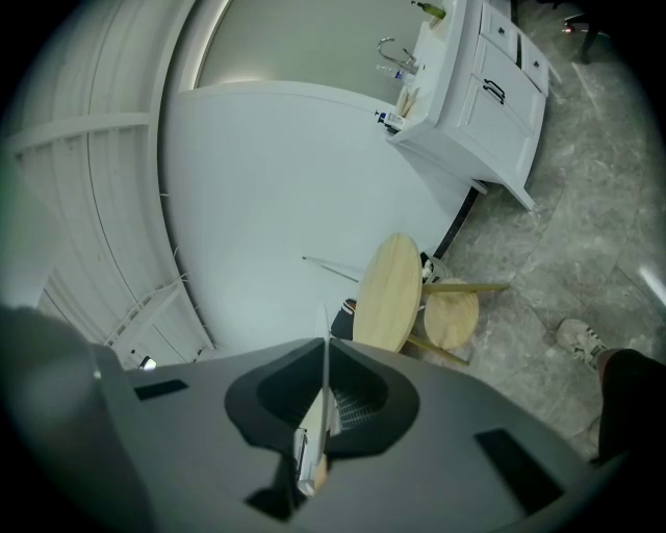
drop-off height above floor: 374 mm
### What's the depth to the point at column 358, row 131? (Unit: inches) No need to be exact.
31 inches

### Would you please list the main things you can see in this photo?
I can see a white cabinet with a faucet, a green bottle, a round wooden table, a person's shoe, a grey tiled floor and part of a gripper.

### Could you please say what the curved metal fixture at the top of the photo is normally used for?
Dispensing water

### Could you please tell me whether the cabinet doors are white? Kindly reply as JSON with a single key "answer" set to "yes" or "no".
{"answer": "yes"}

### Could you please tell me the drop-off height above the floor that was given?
The drop-off height given is 374 mm above the floor.

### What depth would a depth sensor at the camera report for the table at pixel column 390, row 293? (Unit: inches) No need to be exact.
22 inches

